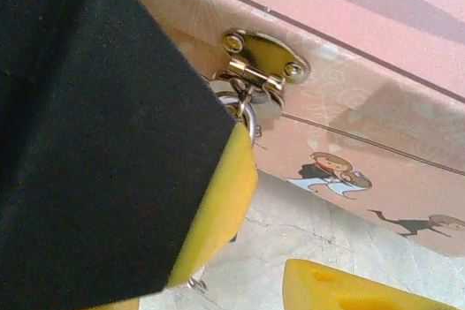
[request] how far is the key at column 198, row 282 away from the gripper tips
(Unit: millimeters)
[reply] About 101mm straight-line.
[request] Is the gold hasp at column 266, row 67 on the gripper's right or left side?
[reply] Looks like right.
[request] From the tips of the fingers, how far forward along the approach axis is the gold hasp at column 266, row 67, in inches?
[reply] Approximately 0.9in.
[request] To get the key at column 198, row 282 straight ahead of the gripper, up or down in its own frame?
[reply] It's down.
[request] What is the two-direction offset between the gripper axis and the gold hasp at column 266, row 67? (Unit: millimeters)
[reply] Go 15mm right and 51mm up.
